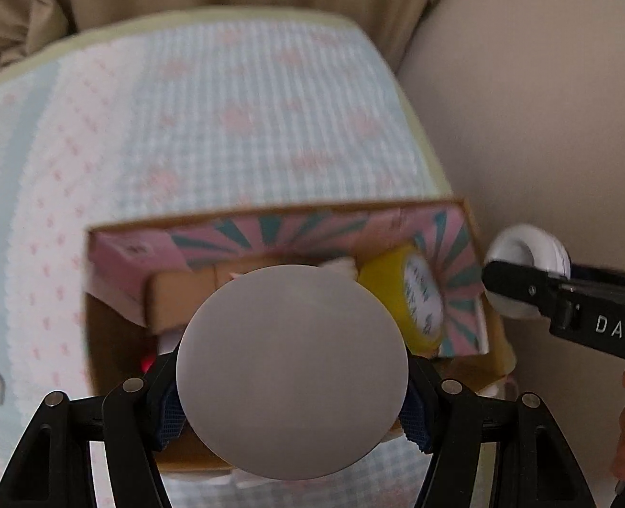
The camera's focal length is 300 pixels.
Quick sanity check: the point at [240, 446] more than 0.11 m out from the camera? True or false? false
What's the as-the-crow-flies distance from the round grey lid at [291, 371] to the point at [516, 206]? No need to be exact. roughly 0.50 m
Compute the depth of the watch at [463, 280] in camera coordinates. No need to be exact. no watch in view
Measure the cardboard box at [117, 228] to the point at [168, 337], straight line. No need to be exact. roughly 0.11 m
